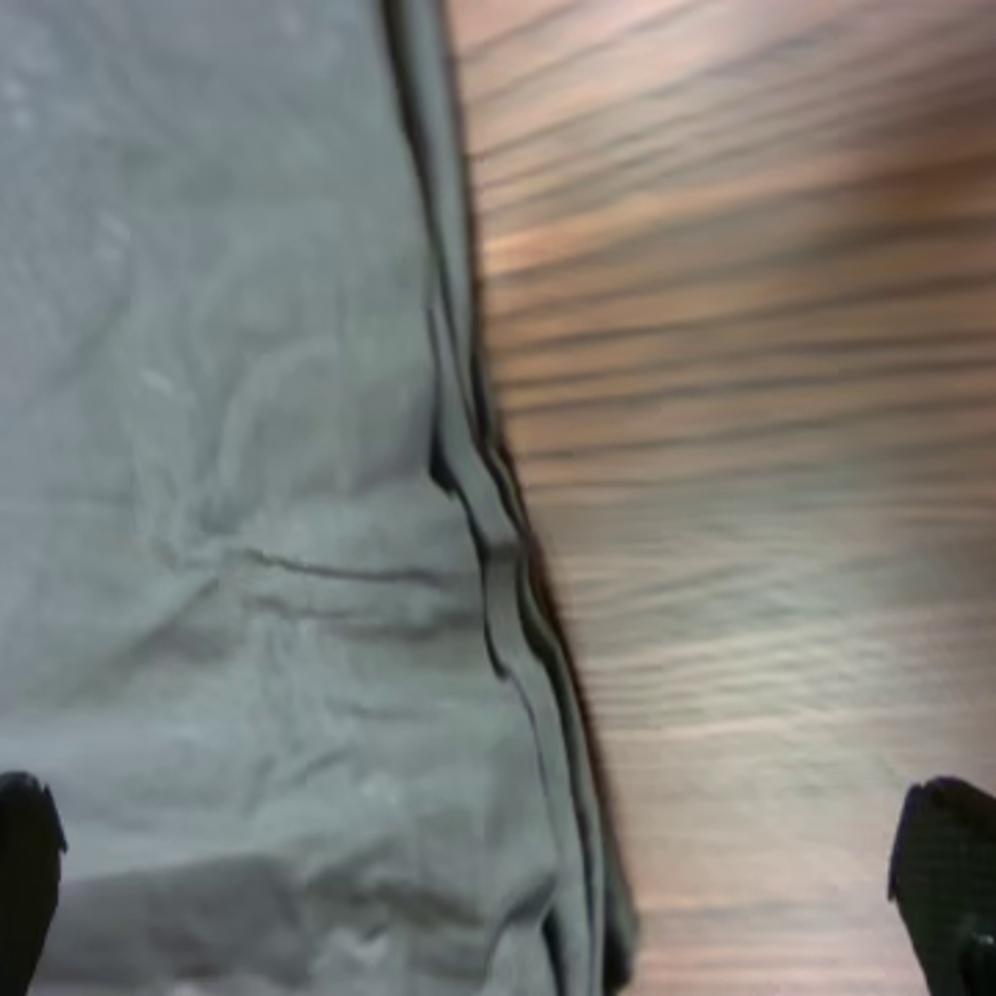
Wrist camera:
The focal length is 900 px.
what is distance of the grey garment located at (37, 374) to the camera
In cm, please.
That's 21.3 cm.

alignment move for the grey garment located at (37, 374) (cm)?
Jog 10.5 cm left and 0.9 cm up.

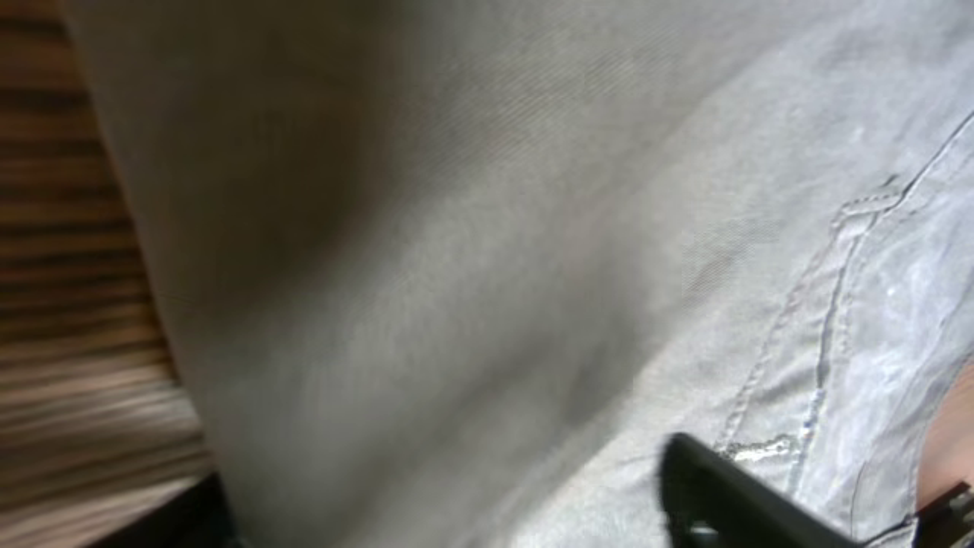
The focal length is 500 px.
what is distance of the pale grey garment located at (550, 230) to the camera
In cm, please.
That's 10.0 cm.

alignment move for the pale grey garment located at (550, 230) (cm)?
Jog 1.3 cm right and 3.6 cm up.

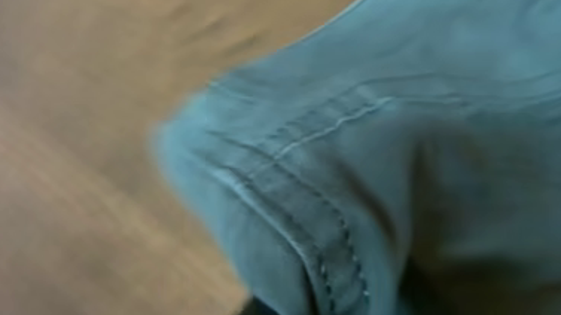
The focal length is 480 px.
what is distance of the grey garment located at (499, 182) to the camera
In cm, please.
That's 20.1 cm.

